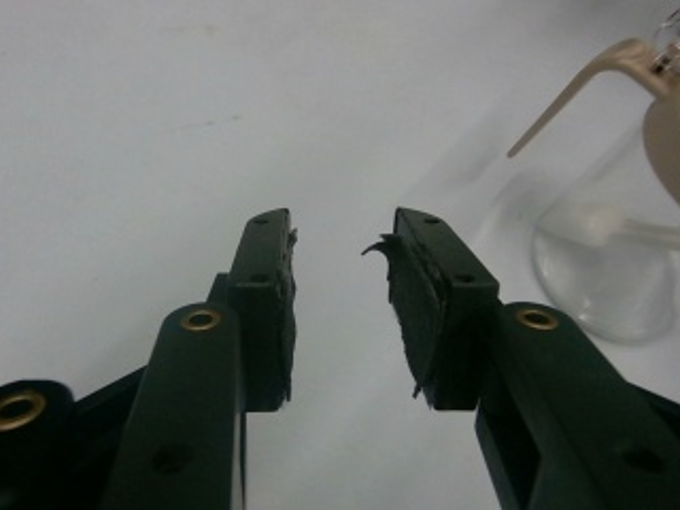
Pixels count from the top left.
From the camera's viewpoint, the farther of pixel 353,207 and pixel 585,175 is pixel 585,175.
By my estimate, pixel 517,213 is 242 millimeters from the camera.
The Euclidean distance from pixel 368,105 to pixel 419,205 measures 69 millimeters.
